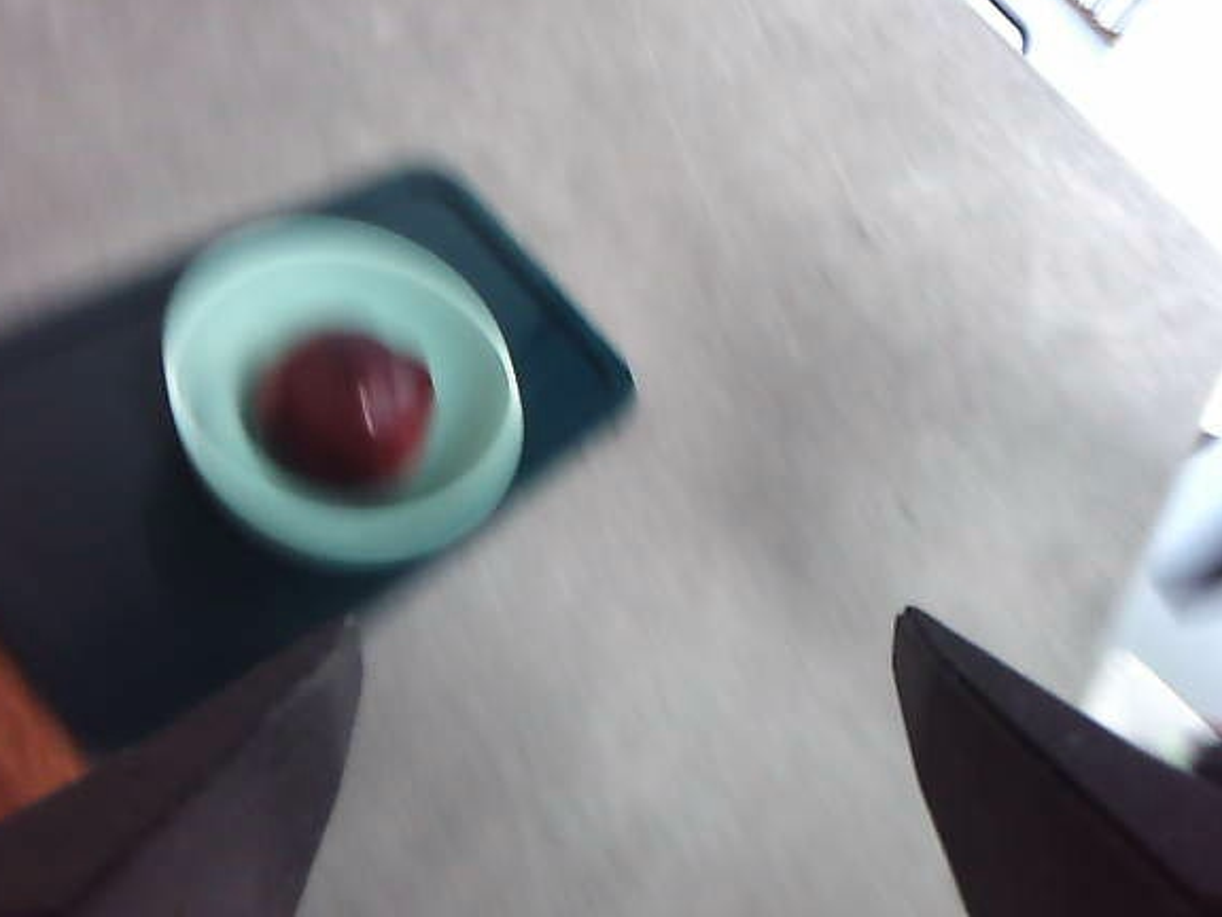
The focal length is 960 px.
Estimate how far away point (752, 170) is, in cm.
60.4
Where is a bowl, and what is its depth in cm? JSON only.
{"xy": [225, 349], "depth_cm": 35.5}
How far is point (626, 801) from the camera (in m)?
0.368
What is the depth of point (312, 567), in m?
0.362
